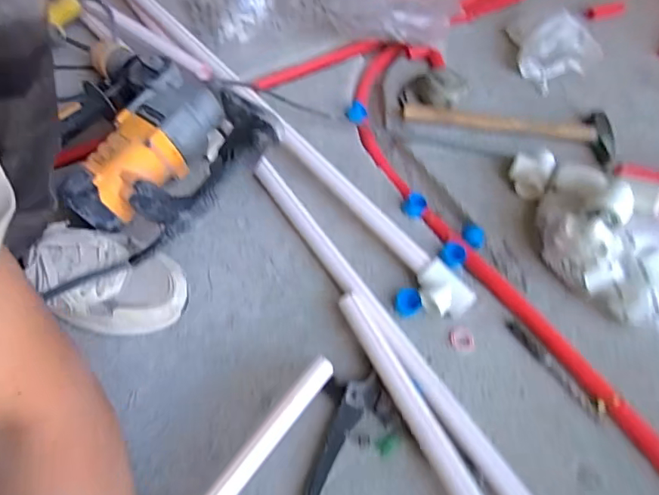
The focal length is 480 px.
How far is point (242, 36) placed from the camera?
774 millimetres

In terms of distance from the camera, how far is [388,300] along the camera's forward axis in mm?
587

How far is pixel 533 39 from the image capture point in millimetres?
818

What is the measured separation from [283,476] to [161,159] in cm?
38.6

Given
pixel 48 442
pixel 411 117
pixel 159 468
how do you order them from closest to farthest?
1. pixel 48 442
2. pixel 159 468
3. pixel 411 117

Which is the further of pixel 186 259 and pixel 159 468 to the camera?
pixel 186 259

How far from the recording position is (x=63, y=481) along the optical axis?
0.935ft

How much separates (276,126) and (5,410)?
402 mm

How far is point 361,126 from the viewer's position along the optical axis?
0.715 m

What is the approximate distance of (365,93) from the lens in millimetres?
813

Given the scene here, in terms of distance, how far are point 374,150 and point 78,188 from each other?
39.8 centimetres

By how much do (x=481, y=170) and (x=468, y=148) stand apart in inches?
1.66

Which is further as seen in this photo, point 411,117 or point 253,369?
point 411,117

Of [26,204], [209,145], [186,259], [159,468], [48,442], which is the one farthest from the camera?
[209,145]

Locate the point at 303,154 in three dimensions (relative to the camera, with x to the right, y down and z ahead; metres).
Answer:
(-0.036, -0.125, 0.642)

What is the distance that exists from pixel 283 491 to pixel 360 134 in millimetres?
484

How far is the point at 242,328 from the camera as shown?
0.550 meters

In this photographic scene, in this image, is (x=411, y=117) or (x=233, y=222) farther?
(x=411, y=117)

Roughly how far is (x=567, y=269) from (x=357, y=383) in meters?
0.296

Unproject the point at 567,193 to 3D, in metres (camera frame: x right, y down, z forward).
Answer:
(0.298, -0.068, 0.622)

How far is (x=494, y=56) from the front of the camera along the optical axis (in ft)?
2.811

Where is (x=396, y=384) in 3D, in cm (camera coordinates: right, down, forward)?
(6.8, 14.2, 50.1)

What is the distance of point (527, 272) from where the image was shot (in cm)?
62.7
